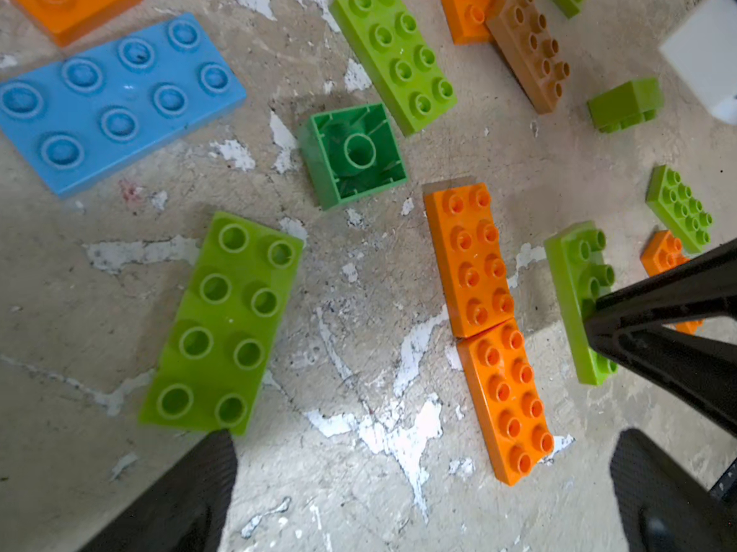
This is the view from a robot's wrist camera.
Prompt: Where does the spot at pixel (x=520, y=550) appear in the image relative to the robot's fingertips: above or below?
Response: In the image, the spot at pixel (x=520, y=550) is below the robot's fingertips.

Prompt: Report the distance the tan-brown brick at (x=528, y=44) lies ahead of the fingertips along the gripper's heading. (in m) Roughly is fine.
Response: 0.17 m or so.

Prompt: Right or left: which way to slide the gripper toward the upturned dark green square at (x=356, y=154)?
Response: The upturned dark green square at (x=356, y=154)? left.

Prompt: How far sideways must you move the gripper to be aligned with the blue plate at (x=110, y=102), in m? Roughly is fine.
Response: For the blue plate at (x=110, y=102): 0.10 m to the left.

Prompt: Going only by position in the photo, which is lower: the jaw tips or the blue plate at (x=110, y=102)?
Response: The jaw tips are lower in the photo.

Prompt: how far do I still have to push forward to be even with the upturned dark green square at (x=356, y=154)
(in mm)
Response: Roughly 96 mm.

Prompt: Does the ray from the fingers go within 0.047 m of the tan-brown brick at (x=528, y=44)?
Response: no

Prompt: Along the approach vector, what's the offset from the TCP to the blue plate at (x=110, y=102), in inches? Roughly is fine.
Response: That'd be 3 in.

